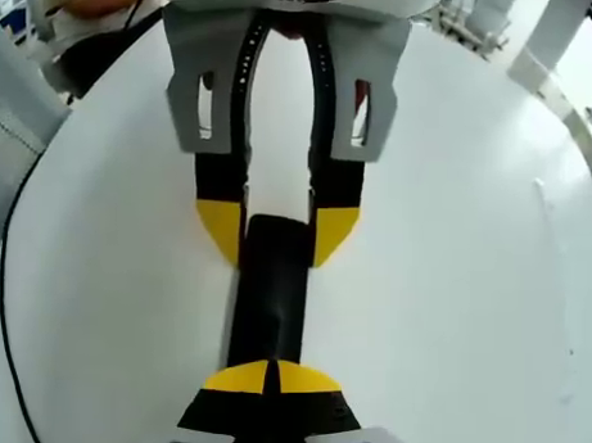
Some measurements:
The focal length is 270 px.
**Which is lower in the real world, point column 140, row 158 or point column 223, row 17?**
point column 140, row 158

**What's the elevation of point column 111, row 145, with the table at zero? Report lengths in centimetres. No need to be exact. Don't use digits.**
zero centimetres

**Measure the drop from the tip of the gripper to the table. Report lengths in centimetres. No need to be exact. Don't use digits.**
two centimetres

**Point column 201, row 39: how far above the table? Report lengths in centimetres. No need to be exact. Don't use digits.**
eleven centimetres

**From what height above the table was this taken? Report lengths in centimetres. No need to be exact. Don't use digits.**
sixteen centimetres

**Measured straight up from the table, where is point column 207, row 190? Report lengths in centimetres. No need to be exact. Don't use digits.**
six centimetres

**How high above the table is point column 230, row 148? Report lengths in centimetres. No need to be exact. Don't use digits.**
seven centimetres

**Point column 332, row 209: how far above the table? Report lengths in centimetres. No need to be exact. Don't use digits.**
five centimetres

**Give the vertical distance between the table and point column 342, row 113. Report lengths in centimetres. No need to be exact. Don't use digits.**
nine centimetres

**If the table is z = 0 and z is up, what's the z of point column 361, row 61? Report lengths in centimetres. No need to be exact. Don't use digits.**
eleven centimetres

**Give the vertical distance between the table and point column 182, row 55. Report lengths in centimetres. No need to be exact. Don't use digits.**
eleven centimetres

